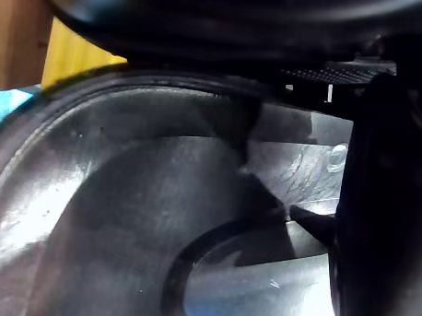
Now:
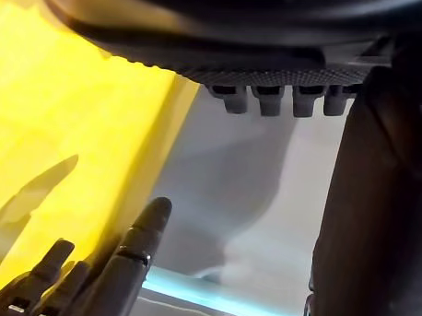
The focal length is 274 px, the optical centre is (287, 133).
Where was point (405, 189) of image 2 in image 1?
on the gripper
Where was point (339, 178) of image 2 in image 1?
on the gripper
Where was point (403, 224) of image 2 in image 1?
on the gripper
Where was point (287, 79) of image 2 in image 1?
on the gripper
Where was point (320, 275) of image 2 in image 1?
on the gripper
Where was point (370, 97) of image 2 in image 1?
on the gripper
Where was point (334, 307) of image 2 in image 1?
on the gripper
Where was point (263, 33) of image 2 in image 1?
on the gripper
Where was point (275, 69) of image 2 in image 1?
on the gripper
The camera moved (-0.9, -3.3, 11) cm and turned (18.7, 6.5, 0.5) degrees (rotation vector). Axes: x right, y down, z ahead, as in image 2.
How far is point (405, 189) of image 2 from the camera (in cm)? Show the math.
Same point in image 1: it moves with the camera, so can't triangulate
Depth by eye ≈ 4.7 cm
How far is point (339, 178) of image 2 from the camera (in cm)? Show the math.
Same point in image 1: it moves with the camera, so can't triangulate
Depth by eye ≈ 6.9 cm
